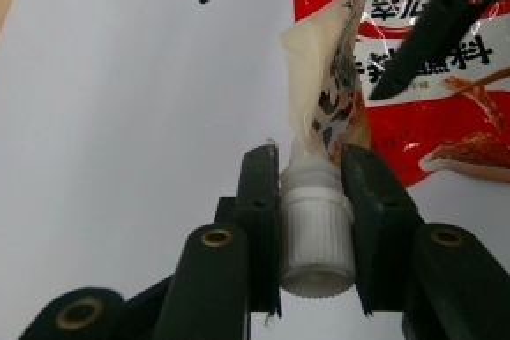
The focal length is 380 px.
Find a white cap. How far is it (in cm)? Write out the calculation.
Pixel: (318, 273)
Edges: (283, 226), (350, 226)
Size in pixels = 350 - 283 = 67 px
Actual size ≈ 1.4 cm
Depth = focal length * actual size / size in pixels = 380 * 1.4 / 67 = 7.9 cm
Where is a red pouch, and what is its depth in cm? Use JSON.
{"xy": [459, 127], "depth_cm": 24.6}
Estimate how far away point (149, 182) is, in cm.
31.2
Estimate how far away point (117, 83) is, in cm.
33.6
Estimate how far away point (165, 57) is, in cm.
33.0
